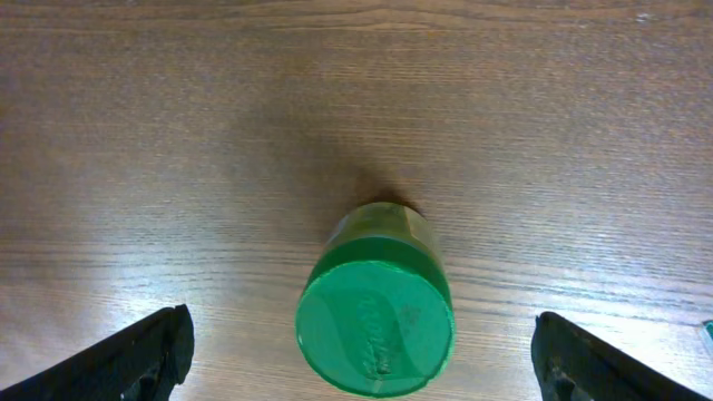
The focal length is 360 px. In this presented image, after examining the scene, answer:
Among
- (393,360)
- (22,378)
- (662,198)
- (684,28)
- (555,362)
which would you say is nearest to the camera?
(555,362)

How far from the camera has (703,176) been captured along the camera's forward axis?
0.190 meters

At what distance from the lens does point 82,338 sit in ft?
0.916

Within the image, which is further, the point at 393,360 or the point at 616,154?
the point at 616,154

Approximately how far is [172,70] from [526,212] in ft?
0.734

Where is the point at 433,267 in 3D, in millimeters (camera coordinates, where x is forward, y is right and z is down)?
(152, 34, 29)

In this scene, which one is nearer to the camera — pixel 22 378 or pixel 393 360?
pixel 393 360

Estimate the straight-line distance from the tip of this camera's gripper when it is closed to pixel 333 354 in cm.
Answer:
6.3

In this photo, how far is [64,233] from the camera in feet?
0.836

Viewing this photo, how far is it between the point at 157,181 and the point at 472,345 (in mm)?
232

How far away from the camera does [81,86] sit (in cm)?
22.4

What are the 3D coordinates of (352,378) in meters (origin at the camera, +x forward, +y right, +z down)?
(0.152, 0.000, 0.076)

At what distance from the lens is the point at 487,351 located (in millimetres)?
235

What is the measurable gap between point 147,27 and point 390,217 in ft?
0.585

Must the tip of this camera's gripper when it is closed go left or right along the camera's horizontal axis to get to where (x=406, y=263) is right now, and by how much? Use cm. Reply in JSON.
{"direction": "right", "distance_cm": 2.1}

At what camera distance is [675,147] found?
188 millimetres

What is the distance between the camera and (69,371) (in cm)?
6.2

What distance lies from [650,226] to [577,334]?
17.0 cm

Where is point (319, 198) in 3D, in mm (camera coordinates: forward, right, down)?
(222, -21, 0)

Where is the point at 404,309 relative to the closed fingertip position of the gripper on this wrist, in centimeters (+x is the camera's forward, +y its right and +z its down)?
(4.7, 2.0, 0.8)

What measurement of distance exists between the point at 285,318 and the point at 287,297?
0.016 meters

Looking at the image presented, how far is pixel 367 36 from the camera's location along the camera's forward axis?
194mm

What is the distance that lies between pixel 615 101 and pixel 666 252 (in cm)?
9.2

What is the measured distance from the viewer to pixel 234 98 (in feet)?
0.697

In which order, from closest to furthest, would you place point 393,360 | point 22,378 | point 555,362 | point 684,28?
point 555,362
point 393,360
point 684,28
point 22,378

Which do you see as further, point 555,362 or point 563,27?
point 563,27

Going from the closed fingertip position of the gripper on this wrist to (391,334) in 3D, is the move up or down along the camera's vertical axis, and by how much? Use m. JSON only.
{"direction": "down", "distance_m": 0.019}
